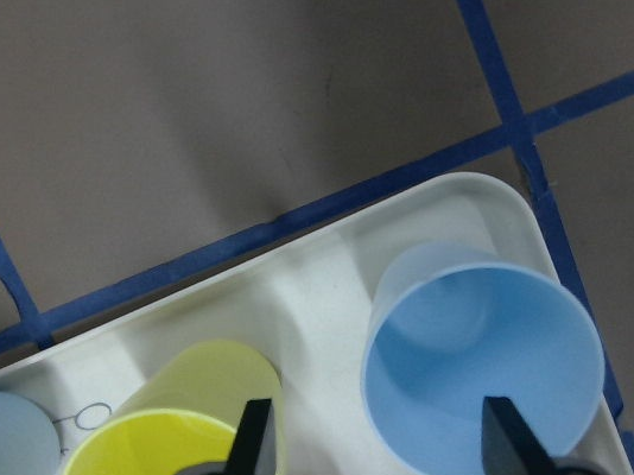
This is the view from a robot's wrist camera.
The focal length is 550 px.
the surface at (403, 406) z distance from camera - 21.1 centimetres.
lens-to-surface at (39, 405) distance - 27.0 centimetres.
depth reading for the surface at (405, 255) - 24.9 centimetres.
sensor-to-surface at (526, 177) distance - 24.5 centimetres.
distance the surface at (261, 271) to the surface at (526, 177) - 12.8 centimetres.
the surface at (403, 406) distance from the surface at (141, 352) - 12.7 centimetres.
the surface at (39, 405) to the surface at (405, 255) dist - 18.9 centimetres.
